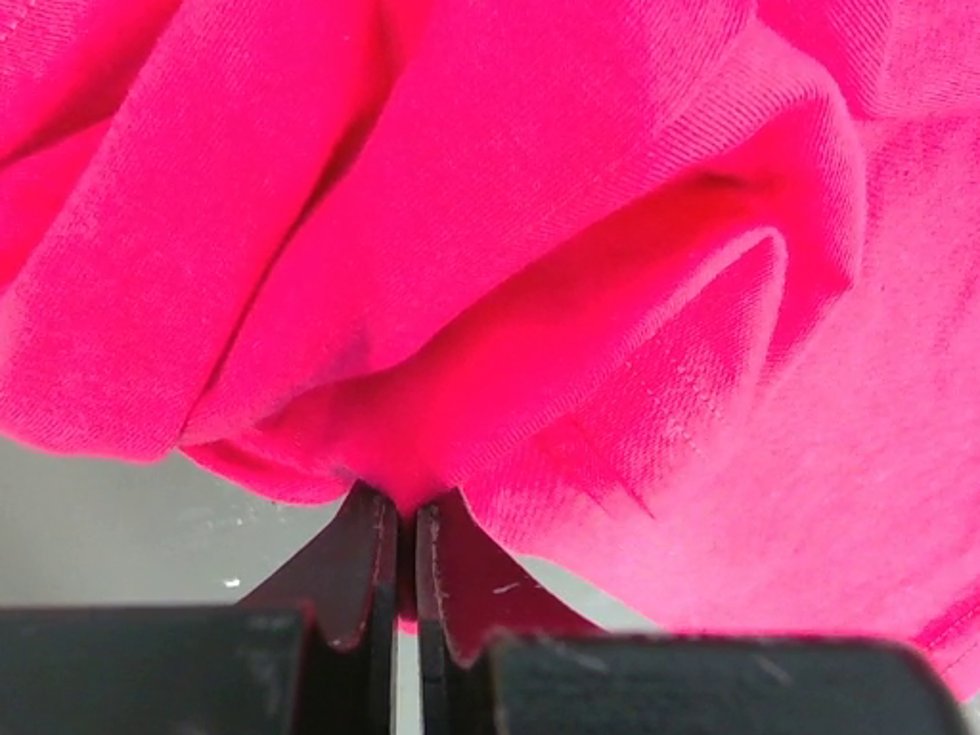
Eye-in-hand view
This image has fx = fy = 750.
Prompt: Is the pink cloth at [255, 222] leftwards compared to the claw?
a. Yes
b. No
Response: a.

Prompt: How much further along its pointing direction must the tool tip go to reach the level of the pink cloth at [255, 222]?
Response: 0.8 centimeters

